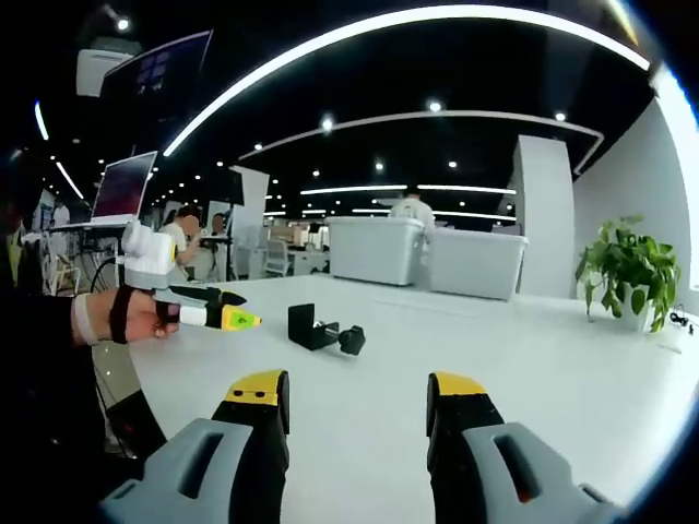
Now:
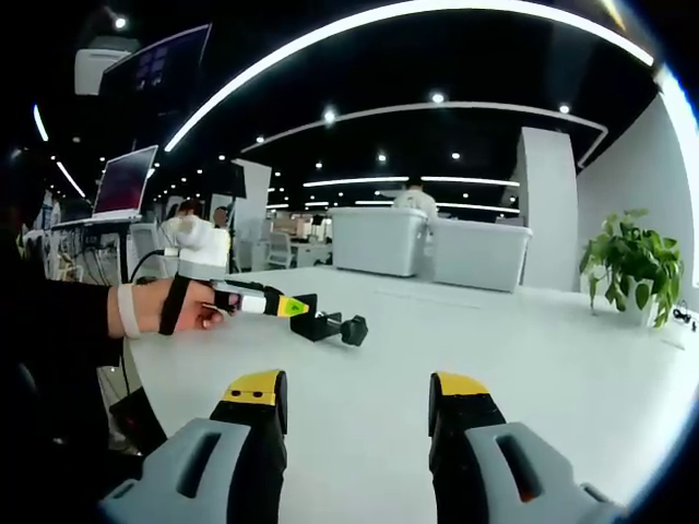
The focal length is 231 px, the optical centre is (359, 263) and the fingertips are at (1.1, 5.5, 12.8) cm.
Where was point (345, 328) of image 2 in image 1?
[343, 337]
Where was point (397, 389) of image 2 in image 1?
[394, 396]
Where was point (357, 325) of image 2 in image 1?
[355, 335]
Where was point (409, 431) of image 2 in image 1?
[406, 437]
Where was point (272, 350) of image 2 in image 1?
[271, 357]
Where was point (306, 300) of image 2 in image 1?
[303, 310]
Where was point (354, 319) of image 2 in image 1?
[352, 329]
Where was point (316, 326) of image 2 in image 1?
[314, 336]
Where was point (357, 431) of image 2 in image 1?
[356, 437]
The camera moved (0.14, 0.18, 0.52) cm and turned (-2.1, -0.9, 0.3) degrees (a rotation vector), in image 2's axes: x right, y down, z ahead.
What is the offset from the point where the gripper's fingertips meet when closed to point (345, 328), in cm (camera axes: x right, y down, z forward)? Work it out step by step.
Match in image 1: (343, 337)
Lens distortion: small
With the camera's turn undone = (343, 337) rotated by (2.1, 0.9, -0.3) degrees = (347, 328)
Disparity in x = 347 - 345 = 2 px, too small to triangulate
Estimated depth ≈ 26.4 cm
Right of the camera ≈ -1.6 cm
Down from the camera ≈ 7.6 cm
Offset = (right, down, depth) - fingertips = (-1.6, 7.6, 26.4) - (1.1, 5.5, 12.8) = (-2.7, 2.1, 13.6) cm
Would closing now pinch that exact spot? no
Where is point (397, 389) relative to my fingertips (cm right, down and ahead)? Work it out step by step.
Match in image 1: (394, 396)
Lens distortion: too large to triangulate
Estimated depth ≈ 19.6 cm
Right of the camera ≈ 3.6 cm
Down from the camera ≈ 12.1 cm
Offset = (right, down, depth) - fingertips = (3.6, 12.1, 19.6) - (1.1, 5.5, 12.8) = (2.5, 6.6, 6.8) cm
Would closing now pinch that exact spot? no
